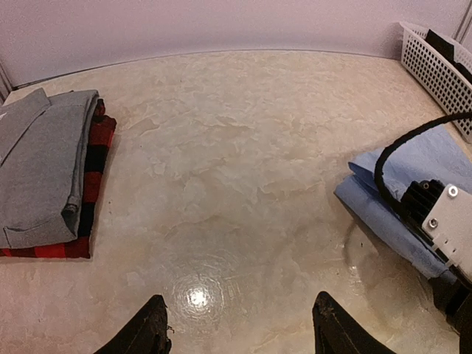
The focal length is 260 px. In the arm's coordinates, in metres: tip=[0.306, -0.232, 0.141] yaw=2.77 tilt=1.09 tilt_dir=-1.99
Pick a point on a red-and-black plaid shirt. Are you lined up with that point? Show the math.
Red-and-black plaid shirt: pixel (97, 158)
Where the gripper would land if lowered straight down: (227, 326)
Error right in the image ≈ -0.151 m
Error up in the image ≈ 0.163 m
Image right, in the arm's axes = (cos(yaw), sin(yaw)) = (cos(2.77), sin(2.77)) = (-0.932, 0.363)
Image up, in the arm's axes = (-sin(yaw), cos(yaw)) = (-0.363, -0.932)
Move = error right · image right + error up · image up = -0.151 · (-0.932, 0.363) + 0.163 · (-0.363, -0.932) = (0.082, -0.207) m
New position = tip + move = (0.306, -0.232) + (0.082, -0.207) = (0.388, -0.439) m
Length of the move = √(0.082² + (-0.207)²) = 0.223 m
Lined up (within 0.02 m)? 0.223 ≥ 0.02, so no
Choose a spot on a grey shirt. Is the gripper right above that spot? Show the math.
Grey shirt: pixel (40, 166)
Where the gripper would land if lowered straight down: (227, 326)
Error right in the image ≈ -0.205 m
Error up in the image ≈ 0.132 m
Image right, in the arm's axes = (cos(yaw), sin(yaw)) = (cos(2.77), sin(2.77)) = (-0.932, 0.363)
Image up, in the arm's axes = (-sin(yaw), cos(yaw)) = (-0.363, -0.932)
Move = error right · image right + error up · image up = -0.205 · (-0.932, 0.363) + 0.132 · (-0.363, -0.932) = (0.143, -0.197) m
New position = tip + move = (0.306, -0.232) + (0.143, -0.197) = (0.449, -0.429) m
Length of the move = √(0.143² + (-0.197)²) = 0.243 m
Lined up (within 0.02 m)? 0.243 ≥ 0.02, so no
